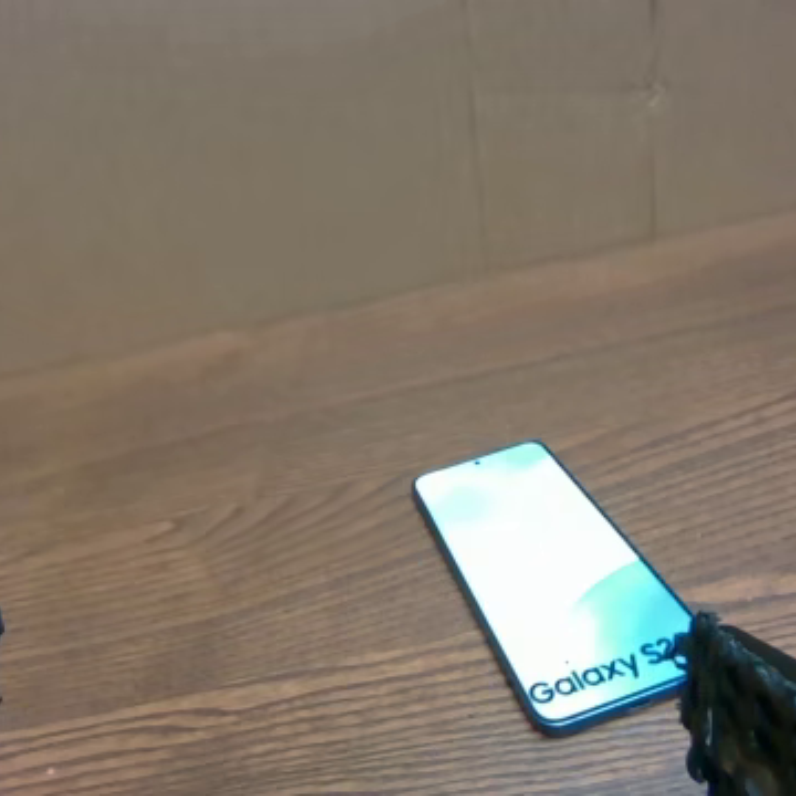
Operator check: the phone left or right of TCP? Right, no doubt.
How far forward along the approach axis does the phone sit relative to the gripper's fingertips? Around 14.7 cm forward.
